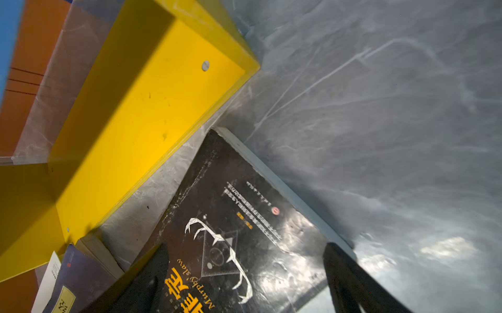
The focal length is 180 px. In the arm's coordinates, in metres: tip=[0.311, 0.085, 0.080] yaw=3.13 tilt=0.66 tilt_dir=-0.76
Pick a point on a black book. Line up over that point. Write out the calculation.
Black book: at (244, 237)
Where the gripper would land: (276, 215)
Gap right in the image ≈ -0.030 m
Gap up in the image ≈ -0.024 m
Image right, in the arm's axes = (cos(yaw), sin(yaw)) = (cos(3.13), sin(3.13)) = (-1.000, 0.012)
Image up, in the arm's axes = (-sin(yaw), cos(yaw)) = (-0.012, -1.000)
Move = gap right × image right + gap up × image up = -0.030 × (-1.000, 0.012) + (-0.024) × (-0.012, -1.000) = (0.030, 0.024) m
New position = tip + move = (0.311, 0.085) + (0.030, 0.024) = (0.341, 0.109) m
Distance to move = √(0.030² + 0.024²) = 0.038 m
Lined up to begin with (within 0.02 m)? 0.038 ≥ 0.02, so no
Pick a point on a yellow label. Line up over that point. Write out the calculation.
Yellow label: at (67, 297)
Where the gripper would land: (276, 215)
Gap right in the image ≈ -0.345 m
Gap up in the image ≈ -0.181 m
Image right, in the arm's axes = (cos(yaw), sin(yaw)) = (cos(3.13), sin(3.13)) = (-1.000, 0.012)
Image up, in the arm's axes = (-sin(yaw), cos(yaw)) = (-0.012, -1.000)
Move = gap right × image right + gap up × image up = -0.345 × (-1.000, 0.012) + (-0.181) × (-0.012, -1.000) = (0.347, 0.177) m
New position = tip + move = (0.311, 0.085) + (0.347, 0.177) = (0.658, 0.262) m
Distance to move = √(0.347² + 0.177²) = 0.390 m
Lined up to begin with (within 0.02 m)? 0.390 ≥ 0.02, so no
